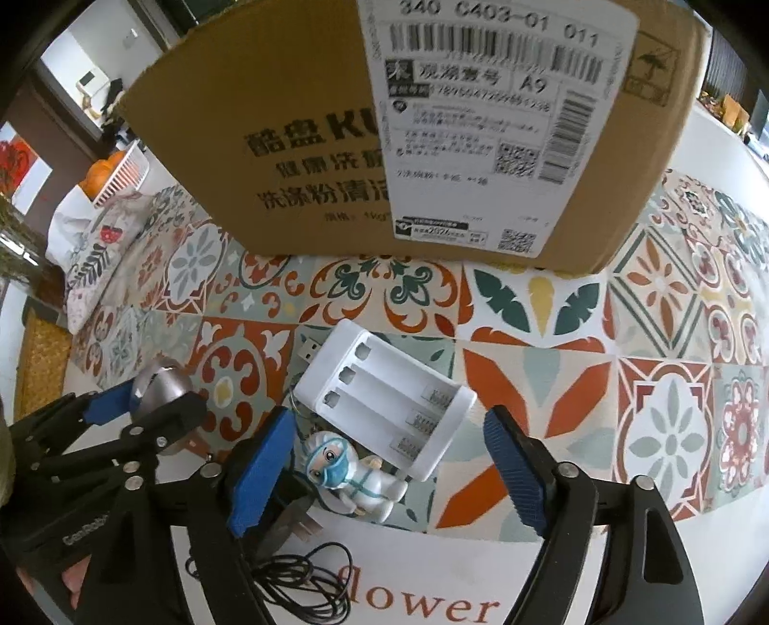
Q1. Find the true width of the white charger. Answer in millimeters. No need to be exact.
A1. 47

Q2. Out of the white charger and the cardboard box, which one is the farther away?
A2. white charger

Q3. Give the 3D distance separating the white charger at <404, 411> and the small figurine at <364, 489>. Answer in millimeters. No need to be exact.
A3. 41

Q4. Distance from the patterned tile-print cloth at <637, 368> to the cardboard box at <217, 109> in millimeters? No need to be exact.
A4. 236

